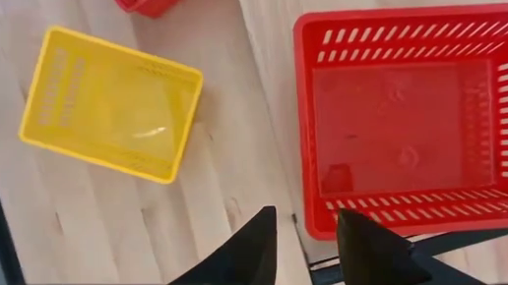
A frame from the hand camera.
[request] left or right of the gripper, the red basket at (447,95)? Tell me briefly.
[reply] Right, I think.
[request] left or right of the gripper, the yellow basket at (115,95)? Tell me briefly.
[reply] Left, I think.
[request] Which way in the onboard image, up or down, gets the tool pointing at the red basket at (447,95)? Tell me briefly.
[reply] Should be up.
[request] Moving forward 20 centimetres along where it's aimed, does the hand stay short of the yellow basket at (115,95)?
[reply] yes
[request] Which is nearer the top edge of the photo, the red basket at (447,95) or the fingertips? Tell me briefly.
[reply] The red basket at (447,95) is nearer the top of the photo than the fingertips.
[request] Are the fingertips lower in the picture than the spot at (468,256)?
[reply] No.
